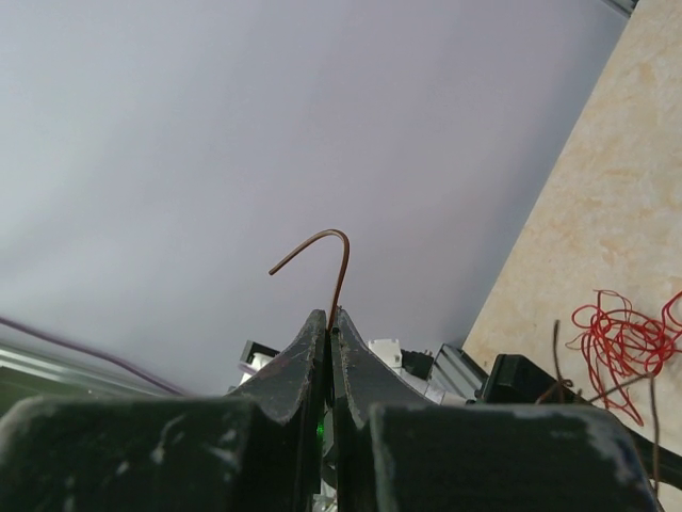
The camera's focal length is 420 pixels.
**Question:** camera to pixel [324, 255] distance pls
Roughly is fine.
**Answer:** about 31 inches

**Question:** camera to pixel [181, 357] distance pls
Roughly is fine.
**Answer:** about 31 inches

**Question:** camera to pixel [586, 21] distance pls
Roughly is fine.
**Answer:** about 30 inches

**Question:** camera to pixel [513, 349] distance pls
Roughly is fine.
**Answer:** about 27 inches

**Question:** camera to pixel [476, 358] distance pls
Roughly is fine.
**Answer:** about 30 inches

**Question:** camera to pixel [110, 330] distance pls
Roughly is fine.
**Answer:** about 30 inches

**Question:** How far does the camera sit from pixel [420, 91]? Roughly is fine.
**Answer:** about 29 inches

